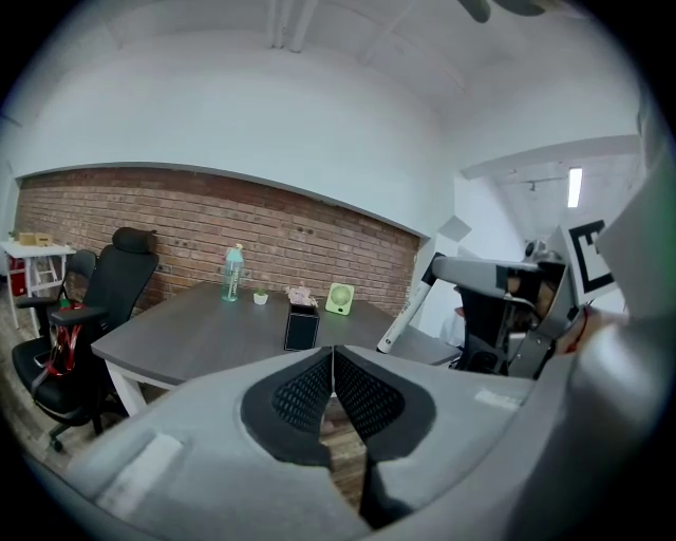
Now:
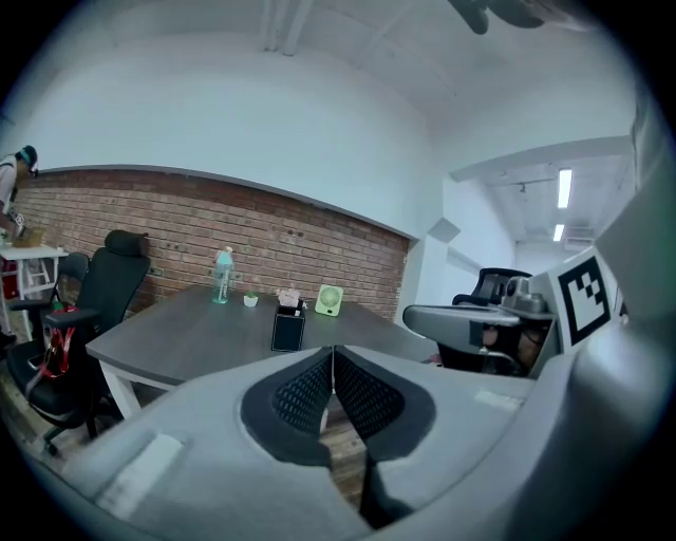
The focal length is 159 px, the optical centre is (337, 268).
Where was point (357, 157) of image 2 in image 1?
[367, 154]
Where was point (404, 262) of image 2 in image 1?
[414, 261]
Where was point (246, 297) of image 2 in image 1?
[256, 295]
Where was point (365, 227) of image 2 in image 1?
[376, 225]
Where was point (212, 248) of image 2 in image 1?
[221, 245]
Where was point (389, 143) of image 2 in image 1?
[399, 139]
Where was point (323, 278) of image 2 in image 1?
[333, 276]
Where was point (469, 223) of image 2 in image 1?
[479, 222]
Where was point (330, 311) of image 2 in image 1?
[340, 309]
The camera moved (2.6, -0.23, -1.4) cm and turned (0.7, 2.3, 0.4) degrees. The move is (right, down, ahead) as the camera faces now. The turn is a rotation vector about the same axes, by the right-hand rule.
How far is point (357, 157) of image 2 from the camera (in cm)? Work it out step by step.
Same point in image 1: (367, 154)
Lens distortion: too large to triangulate
Estimated depth ≈ 108.5 cm
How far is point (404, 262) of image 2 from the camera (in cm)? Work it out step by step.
Same point in image 1: (414, 261)
Lens distortion: small
Corrected for the turn = (414, 261) rotated by (-0.7, -2.3, -0.4) degrees = (406, 263)
Shift in x = 406 - 404 = 2 px, too small to triangulate
Estimated depth ≈ 153.9 cm
